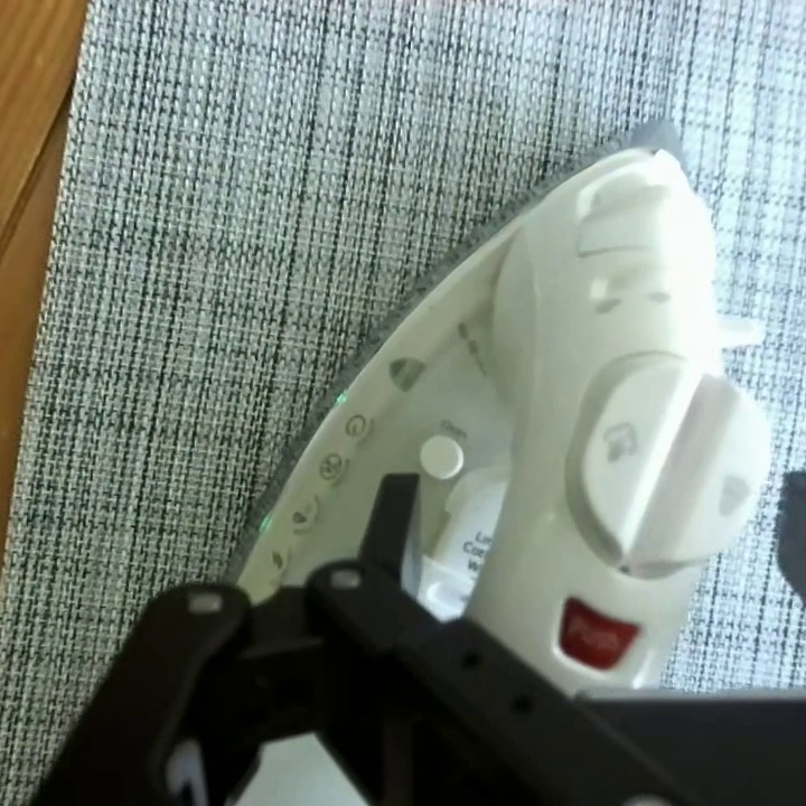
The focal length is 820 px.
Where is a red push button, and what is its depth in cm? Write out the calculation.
Location: (594, 636)
Edge pixels: (561, 623), (626, 651)
Span in pixels = √((626 − 561)² + (651 − 623)²) = 71 px
Real span ≈ 1.0 cm
Distance from the camera = focal length × real span ÷ span in pixels = 820 × 1.0 ÷ 71 = 11.5 cm
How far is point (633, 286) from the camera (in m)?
0.150
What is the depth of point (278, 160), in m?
0.232
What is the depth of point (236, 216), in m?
0.231
